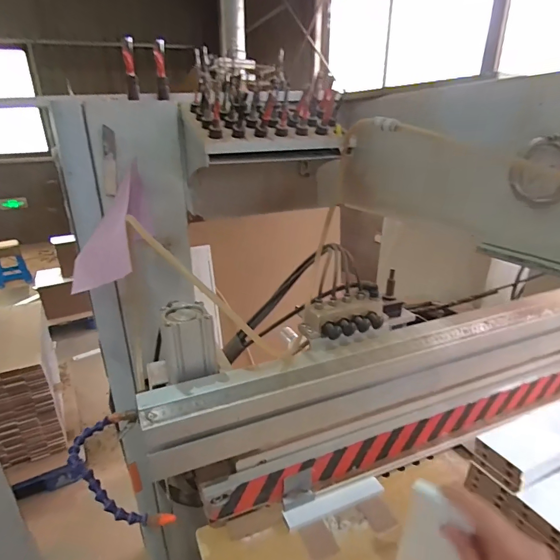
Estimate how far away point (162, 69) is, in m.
0.63
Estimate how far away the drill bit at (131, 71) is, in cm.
62.0
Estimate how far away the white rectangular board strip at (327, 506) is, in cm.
59.2
